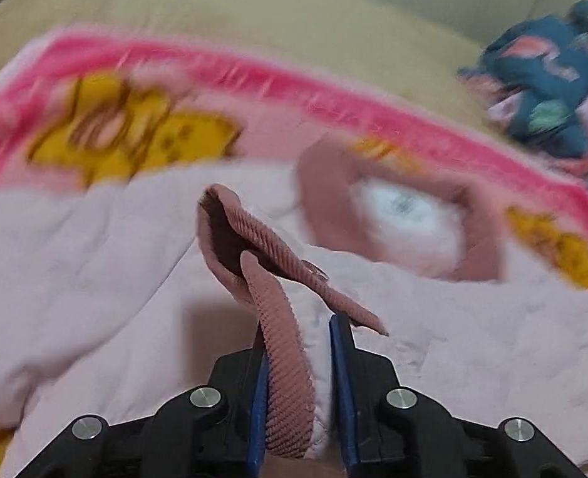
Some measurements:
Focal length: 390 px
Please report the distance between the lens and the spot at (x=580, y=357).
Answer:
272 mm
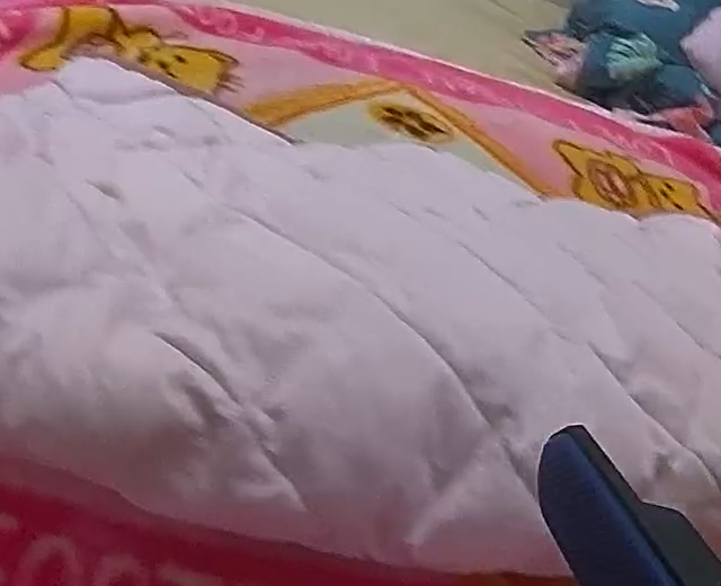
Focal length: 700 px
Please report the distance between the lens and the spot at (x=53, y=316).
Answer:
219 mm
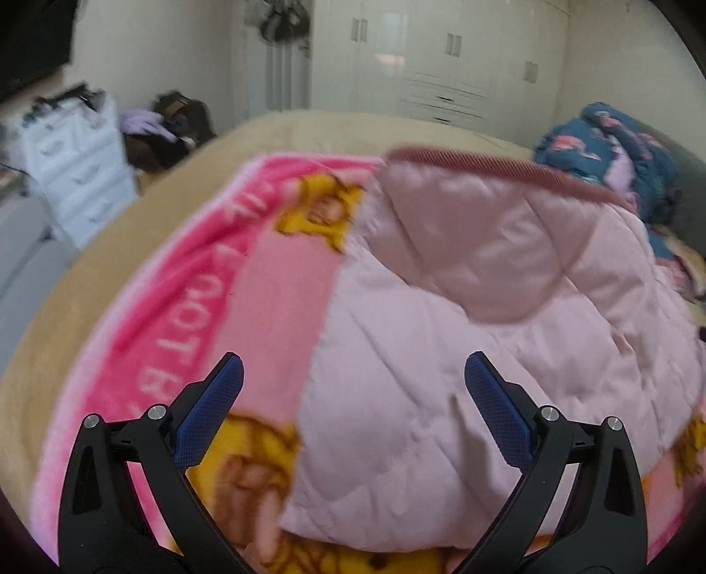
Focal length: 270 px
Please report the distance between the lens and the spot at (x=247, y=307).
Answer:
252 mm
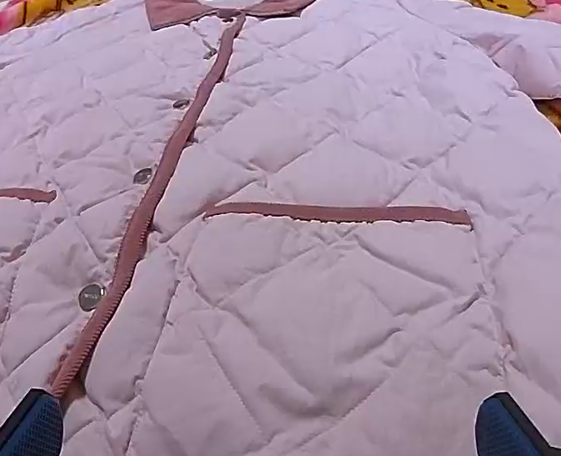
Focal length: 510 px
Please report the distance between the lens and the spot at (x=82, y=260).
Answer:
258 mm
